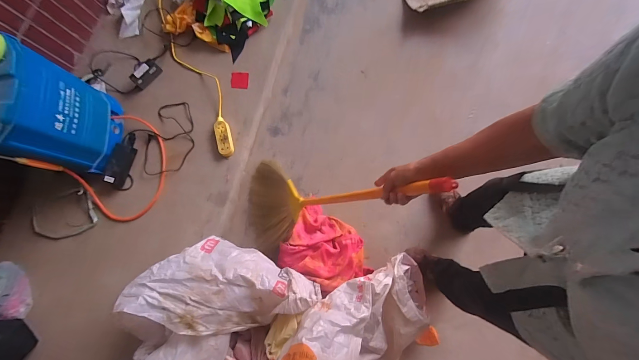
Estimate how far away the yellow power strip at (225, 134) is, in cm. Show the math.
Endpoints: (219, 116), (227, 157)
Real size ~ 18.1 cm
Size in pixels = sqrt((227 - 219)**2 + (157 - 116)**2) = 42 px
Focal length ~ 270 px
Distance = focal length * real size / size in pixels = 270 * 18.1 / 42 = 116.4 cm
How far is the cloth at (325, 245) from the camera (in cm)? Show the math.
Endpoints: (297, 220), (373, 271)
Real size ~ 36.2 cm
Size in pixels = sqrt((373 - 297)**2 + (271 - 220)**2) = 92 px
Distance = focal length * real size / size in pixels = 270 * 36.2 / 92 = 106.2 cm
